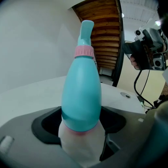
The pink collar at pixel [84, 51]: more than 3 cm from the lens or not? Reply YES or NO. YES
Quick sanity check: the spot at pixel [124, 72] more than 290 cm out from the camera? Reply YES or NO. NO
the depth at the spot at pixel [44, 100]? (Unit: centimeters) 14 cm
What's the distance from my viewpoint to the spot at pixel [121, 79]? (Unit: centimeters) 131 cm
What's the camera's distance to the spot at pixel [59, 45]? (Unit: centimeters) 84 cm
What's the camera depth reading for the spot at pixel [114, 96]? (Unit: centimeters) 21 cm
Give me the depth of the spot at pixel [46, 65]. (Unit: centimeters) 78 cm
